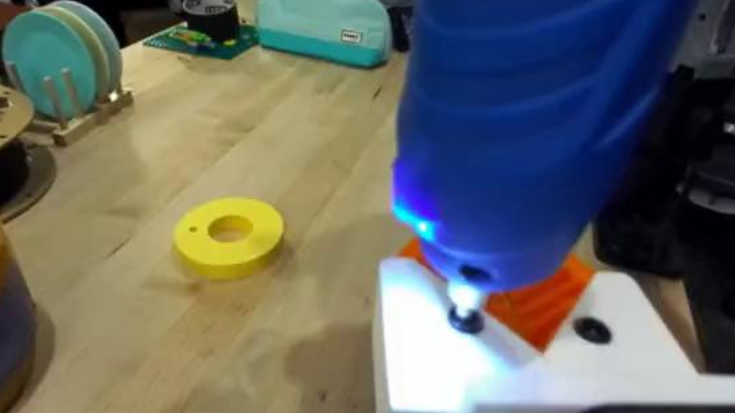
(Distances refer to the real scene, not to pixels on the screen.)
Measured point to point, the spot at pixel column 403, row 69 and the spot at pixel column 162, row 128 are 380 millimeters apart.
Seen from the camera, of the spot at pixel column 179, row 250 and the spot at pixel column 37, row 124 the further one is the spot at pixel column 37, row 124.
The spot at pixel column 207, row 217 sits 423 millimeters from the camera.
